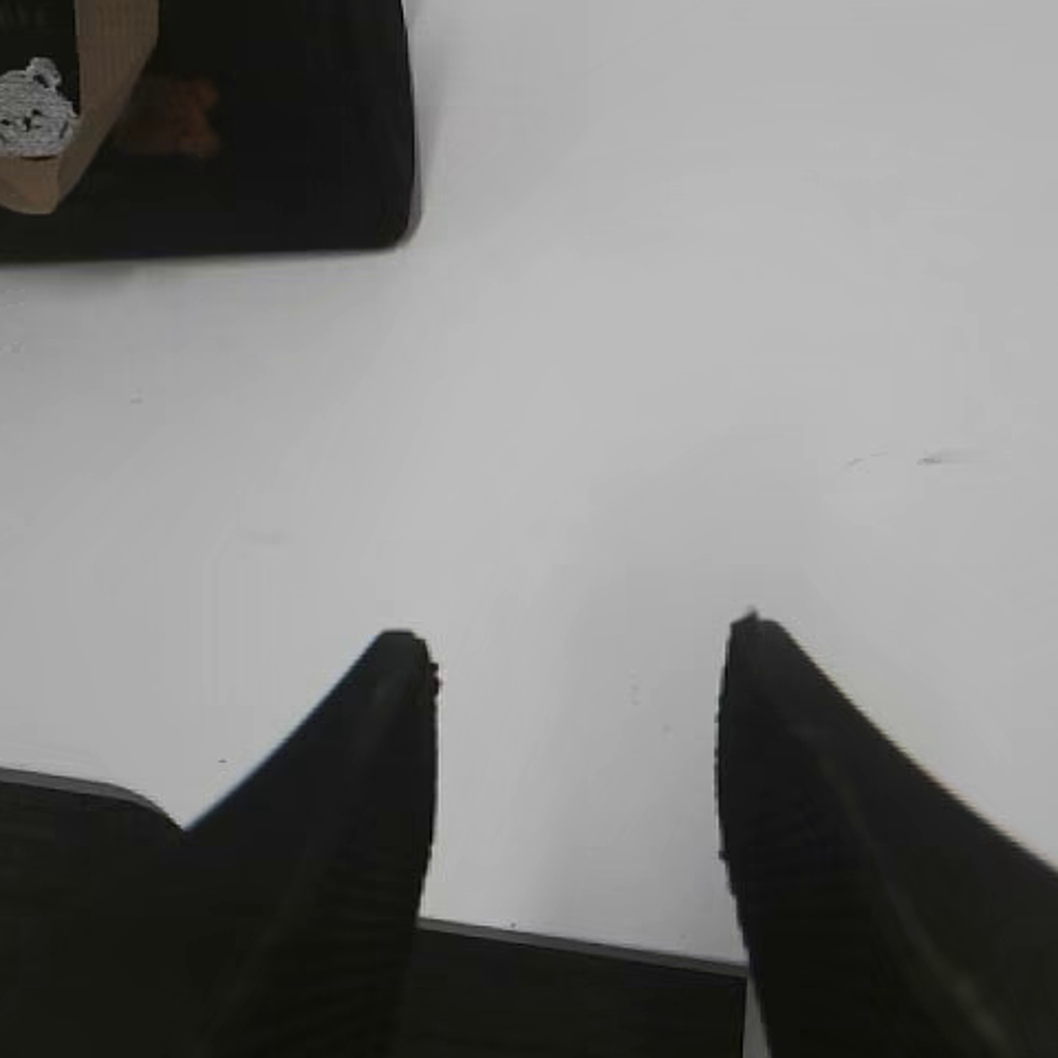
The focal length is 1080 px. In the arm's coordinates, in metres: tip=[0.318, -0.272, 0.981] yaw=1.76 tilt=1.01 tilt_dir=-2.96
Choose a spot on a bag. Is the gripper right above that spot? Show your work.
Bag: pixel (214, 133)
Spot straight below the gripper: (559, 1006)
Gap right in the image ≈ -0.125 m
Gap up in the image ≈ 0.278 m
Image right, in the arm's axes = (cos(yaw), sin(yaw)) = (cos(1.76), sin(1.76)) = (-0.188, 0.982)
Image up, in the arm's axes = (-sin(yaw), cos(yaw)) = (-0.982, -0.188)
Move = gap right · image right + gap up · image up = -0.125 · (-0.188, 0.982) + 0.278 · (-0.982, -0.188) = (-0.249, -0.175) m
Target = tip + move = (0.318, -0.272) + (-0.249, -0.175) = (0.069, -0.447) m
Distance to move = √((-0.249)² + (-0.175)²) = 0.304 m
Lined up (within 0.02 m)? 0.304 ≥ 0.02, so no
